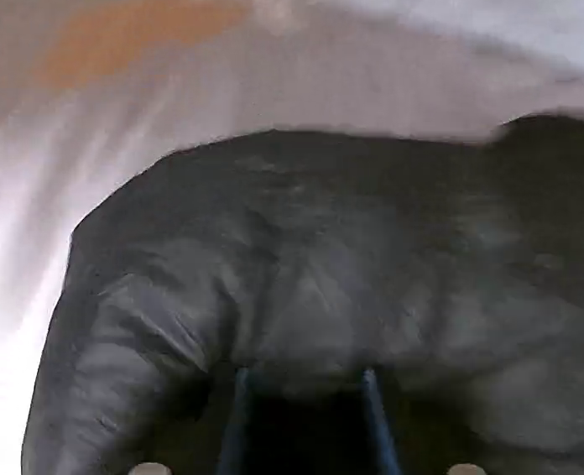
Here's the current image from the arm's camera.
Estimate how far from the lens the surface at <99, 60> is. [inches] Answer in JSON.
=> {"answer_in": 11.4}
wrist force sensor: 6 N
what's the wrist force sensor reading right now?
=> the wrist force sensor reads 6 N.
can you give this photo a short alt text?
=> dark, puffy fabric item on pale cloth
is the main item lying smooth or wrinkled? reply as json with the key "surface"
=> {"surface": "wrinkled"}
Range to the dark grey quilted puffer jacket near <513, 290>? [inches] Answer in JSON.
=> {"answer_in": 5.3}
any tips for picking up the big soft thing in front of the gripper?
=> pinch a fold and lift gently
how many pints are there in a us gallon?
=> there are 8 pints in a us gallon.
